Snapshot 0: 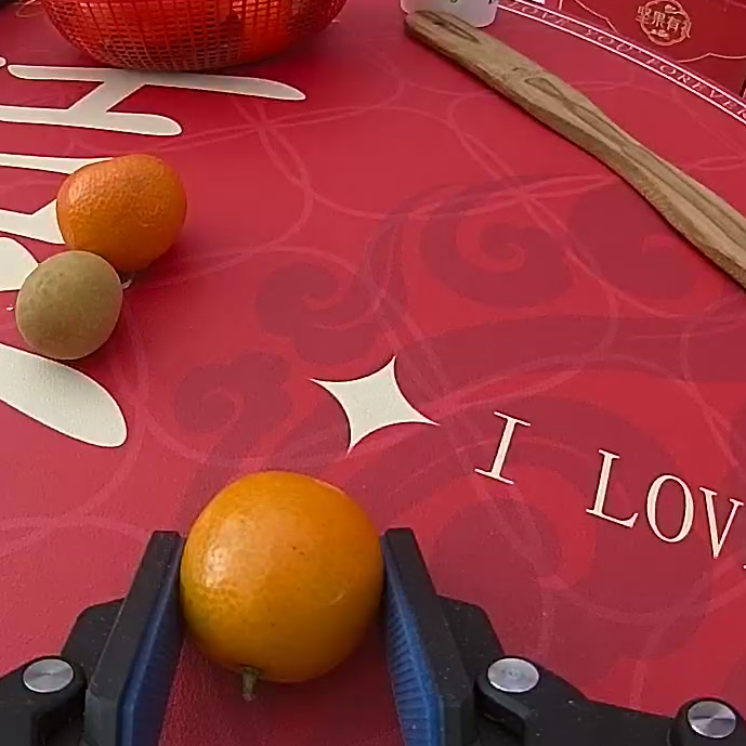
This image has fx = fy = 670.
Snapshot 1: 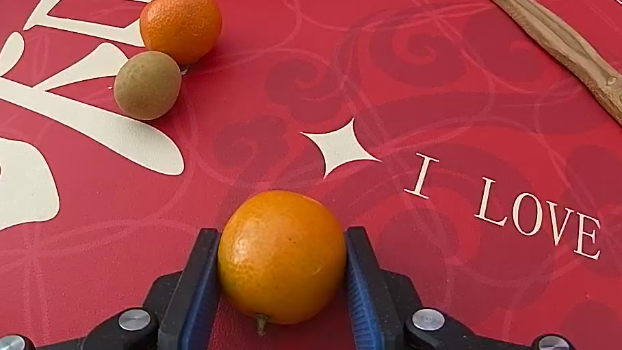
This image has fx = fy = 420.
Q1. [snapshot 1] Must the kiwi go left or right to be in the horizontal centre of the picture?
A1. right

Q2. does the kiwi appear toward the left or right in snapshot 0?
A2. left

